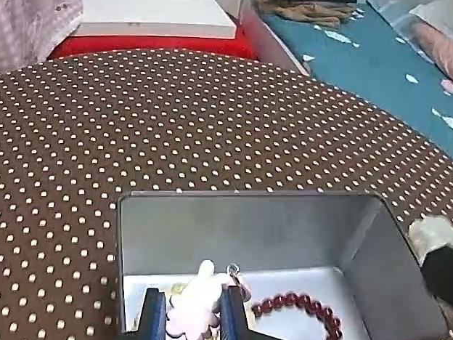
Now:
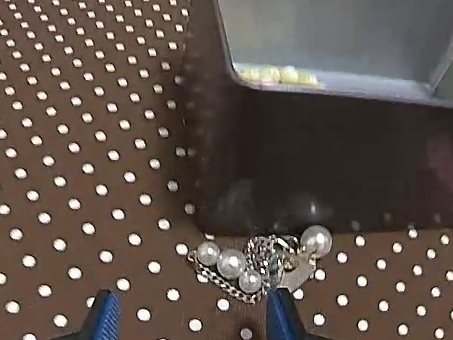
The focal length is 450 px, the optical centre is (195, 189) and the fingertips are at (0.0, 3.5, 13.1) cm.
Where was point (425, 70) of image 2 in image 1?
[337, 250]
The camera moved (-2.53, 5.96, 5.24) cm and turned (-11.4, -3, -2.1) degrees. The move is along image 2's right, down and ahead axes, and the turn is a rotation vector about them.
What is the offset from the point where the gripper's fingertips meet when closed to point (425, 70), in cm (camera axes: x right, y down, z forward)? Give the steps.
Same point in image 1: (337, 250)
Lens distortion: too large to triangulate
Depth ≈ 22.1 cm
Right of the camera ≈ 12.8 cm
Down from the camera ≈ -6.6 cm
From the fingertips = (right, down, depth) - fingertips = (12.8, -6.6, 22.1) - (0.0, 3.5, 13.1) = (12.8, -10.1, 9.0) cm
Would closing now pinch that exact spot? no
